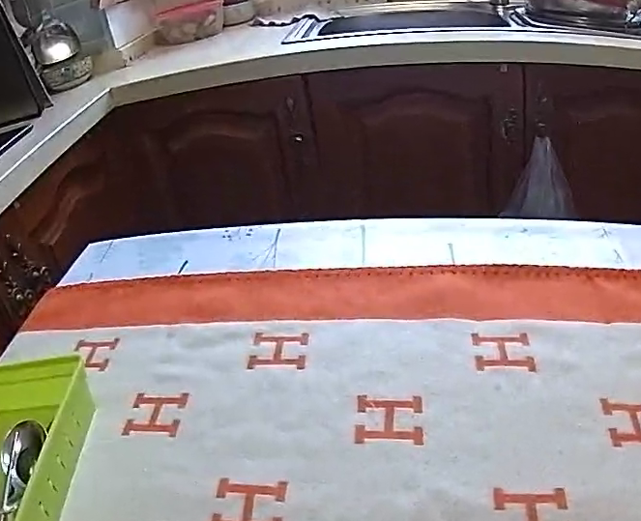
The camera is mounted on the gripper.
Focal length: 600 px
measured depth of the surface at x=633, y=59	88.2 cm.
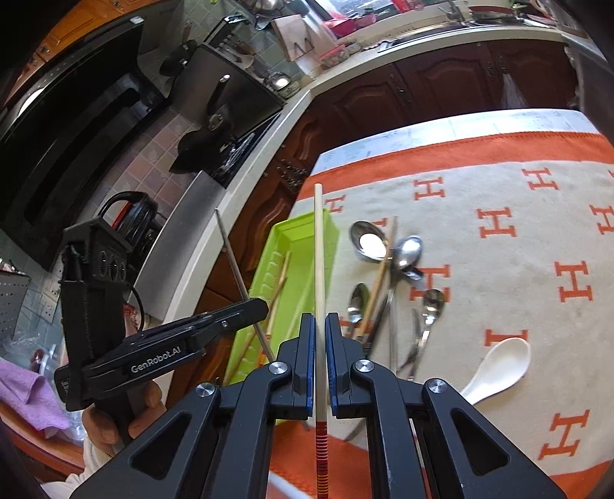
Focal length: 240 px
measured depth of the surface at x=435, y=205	28.4 cm.
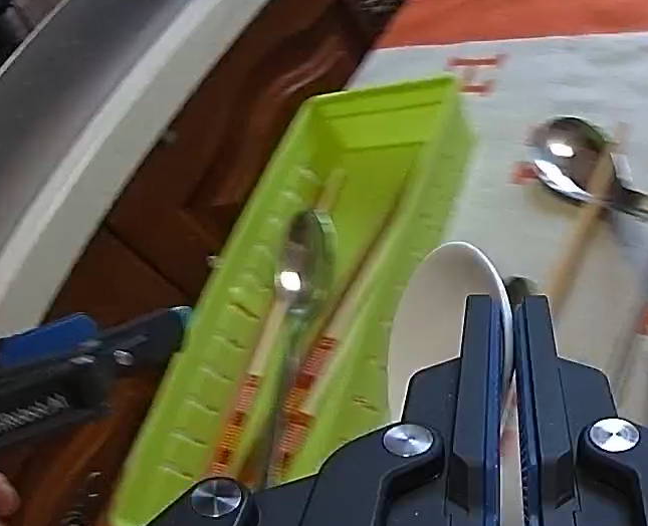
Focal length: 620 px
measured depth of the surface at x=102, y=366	21.2 cm.
